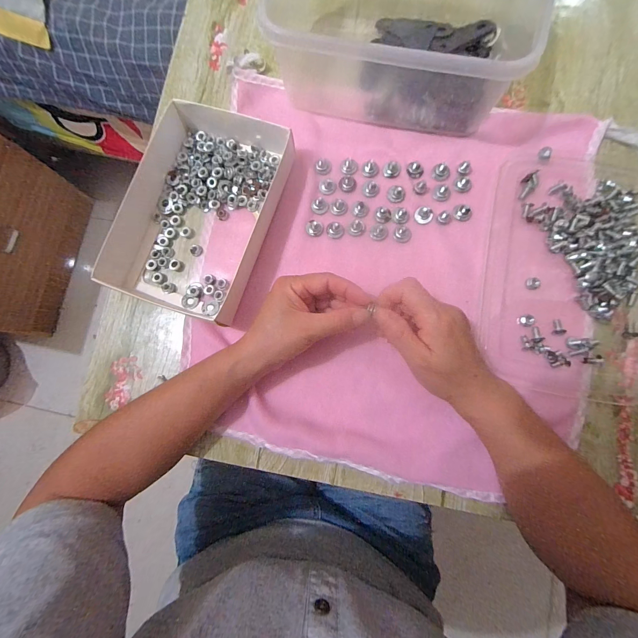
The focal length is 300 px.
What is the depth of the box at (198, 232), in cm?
31.4
